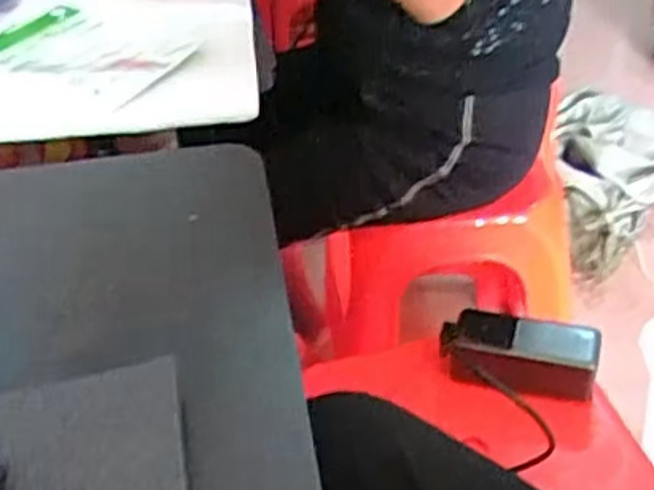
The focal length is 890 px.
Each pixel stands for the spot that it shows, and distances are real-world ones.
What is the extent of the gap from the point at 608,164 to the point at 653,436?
73.6 cm

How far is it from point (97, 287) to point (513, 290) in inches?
44.86

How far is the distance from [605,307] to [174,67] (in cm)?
115.2

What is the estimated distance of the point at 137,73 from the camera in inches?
28.00

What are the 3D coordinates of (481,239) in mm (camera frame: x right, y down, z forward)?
(186, -7, 1070)

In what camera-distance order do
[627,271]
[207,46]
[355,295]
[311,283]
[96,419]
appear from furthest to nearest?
[627,271] → [311,283] → [355,295] → [207,46] → [96,419]

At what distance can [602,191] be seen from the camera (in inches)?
69.71

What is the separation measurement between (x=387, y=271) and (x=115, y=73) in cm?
44.2

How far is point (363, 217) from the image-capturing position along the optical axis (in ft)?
3.297

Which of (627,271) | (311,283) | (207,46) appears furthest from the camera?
(627,271)

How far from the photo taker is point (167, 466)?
0.398 meters

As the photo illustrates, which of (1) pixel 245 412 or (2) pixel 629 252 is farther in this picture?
(2) pixel 629 252

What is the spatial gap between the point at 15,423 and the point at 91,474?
0.051 meters

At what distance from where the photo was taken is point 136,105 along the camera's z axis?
0.701m

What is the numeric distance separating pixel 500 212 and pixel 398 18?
306 millimetres

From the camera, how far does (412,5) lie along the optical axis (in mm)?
863

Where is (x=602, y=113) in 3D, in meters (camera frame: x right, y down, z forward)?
(0.576, -0.275, 1.846)

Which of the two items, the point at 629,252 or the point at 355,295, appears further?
the point at 629,252

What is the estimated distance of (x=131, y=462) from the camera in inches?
15.98

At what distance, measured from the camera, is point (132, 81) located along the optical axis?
701 millimetres

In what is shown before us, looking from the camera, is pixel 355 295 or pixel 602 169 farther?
pixel 602 169

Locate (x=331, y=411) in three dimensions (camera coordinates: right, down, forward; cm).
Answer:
(0.3, 10.4, 56.0)

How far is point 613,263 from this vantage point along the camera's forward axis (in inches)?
66.78
